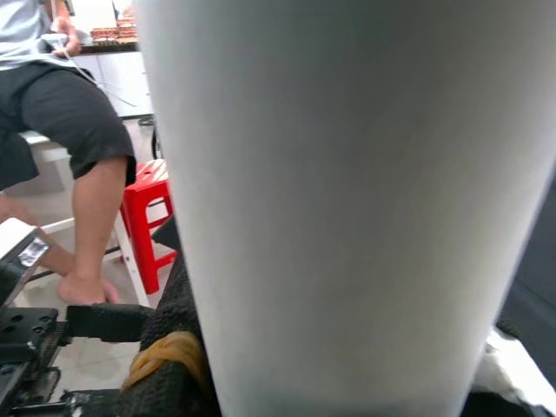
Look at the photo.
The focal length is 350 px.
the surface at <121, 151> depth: 87.9cm
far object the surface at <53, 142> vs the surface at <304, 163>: the surface at <53, 142>
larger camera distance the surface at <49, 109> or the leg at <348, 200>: the surface at <49, 109>
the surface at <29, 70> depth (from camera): 84.2cm
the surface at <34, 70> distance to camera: 84.5cm
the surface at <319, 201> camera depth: 4.7cm
